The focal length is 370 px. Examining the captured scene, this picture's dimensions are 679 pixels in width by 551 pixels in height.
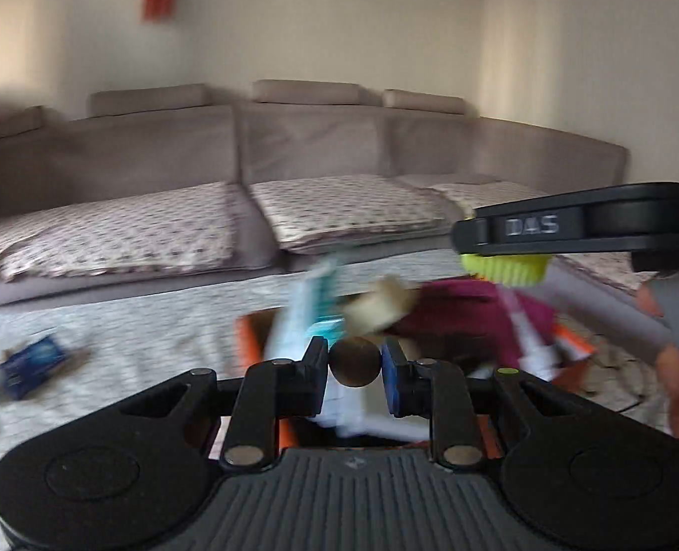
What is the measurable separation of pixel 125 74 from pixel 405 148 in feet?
3.920

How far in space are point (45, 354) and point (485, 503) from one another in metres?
0.443

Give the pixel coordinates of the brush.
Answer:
(507, 271)

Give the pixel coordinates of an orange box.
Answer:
(252, 337)

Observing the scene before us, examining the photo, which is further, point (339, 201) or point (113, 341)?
point (339, 201)

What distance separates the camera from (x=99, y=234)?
76.8cm

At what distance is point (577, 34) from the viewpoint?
1.088m

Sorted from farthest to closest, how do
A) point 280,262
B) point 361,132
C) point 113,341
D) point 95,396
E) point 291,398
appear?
point 361,132
point 280,262
point 113,341
point 95,396
point 291,398

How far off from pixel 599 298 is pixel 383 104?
1.206m

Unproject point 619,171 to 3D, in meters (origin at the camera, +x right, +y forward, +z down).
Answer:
(1.033, 1.056, -0.375)

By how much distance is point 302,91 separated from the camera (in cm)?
131.1

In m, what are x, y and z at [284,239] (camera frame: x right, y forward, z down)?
(-0.129, 0.862, -0.083)

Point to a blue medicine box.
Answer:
(33, 362)

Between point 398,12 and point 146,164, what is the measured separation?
1.234 m

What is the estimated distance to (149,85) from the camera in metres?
1.107

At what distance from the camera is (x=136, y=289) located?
2.354 ft

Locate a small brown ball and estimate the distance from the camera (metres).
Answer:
[354, 363], 0.130 metres

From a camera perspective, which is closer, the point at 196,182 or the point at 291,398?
the point at 291,398

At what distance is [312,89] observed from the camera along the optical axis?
1.324m

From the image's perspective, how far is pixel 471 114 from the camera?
5.468ft

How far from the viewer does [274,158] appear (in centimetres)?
133.9
